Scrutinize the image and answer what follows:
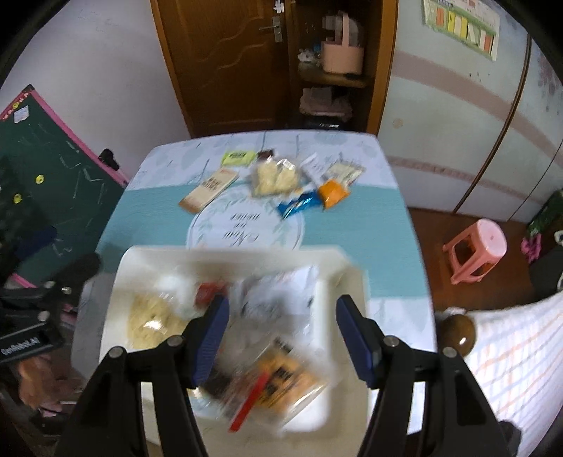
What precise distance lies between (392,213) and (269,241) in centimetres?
23.1

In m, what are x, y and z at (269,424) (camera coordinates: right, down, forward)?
(-0.014, 0.206, 0.176)

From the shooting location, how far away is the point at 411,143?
0.803 meters

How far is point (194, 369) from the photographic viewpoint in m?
0.065

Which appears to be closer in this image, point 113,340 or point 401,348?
point 401,348

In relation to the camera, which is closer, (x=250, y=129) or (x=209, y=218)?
(x=209, y=218)

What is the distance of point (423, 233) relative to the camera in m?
1.082

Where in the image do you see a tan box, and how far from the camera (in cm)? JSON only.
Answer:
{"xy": [209, 190], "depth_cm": 39.5}

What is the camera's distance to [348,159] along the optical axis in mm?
439

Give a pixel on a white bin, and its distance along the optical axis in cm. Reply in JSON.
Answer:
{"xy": [228, 251], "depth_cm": 24.5}

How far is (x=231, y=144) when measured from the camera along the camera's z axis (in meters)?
0.497

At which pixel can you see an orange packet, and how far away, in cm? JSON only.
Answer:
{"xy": [332, 192], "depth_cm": 35.6}

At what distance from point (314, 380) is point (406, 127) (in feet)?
3.266

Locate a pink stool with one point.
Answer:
[475,250]

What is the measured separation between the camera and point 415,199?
3.662 feet

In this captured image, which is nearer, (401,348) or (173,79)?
(401,348)

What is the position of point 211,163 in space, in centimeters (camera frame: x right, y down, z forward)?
(-16.6, -18.4, 46.2)

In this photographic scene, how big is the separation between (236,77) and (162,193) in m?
1.220

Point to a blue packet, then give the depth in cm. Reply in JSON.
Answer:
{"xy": [299, 206], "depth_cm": 35.5}

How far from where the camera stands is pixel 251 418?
181 mm

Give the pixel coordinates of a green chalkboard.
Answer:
(52, 169)

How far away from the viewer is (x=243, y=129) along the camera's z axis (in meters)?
1.504

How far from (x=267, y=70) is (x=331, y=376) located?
1547 mm
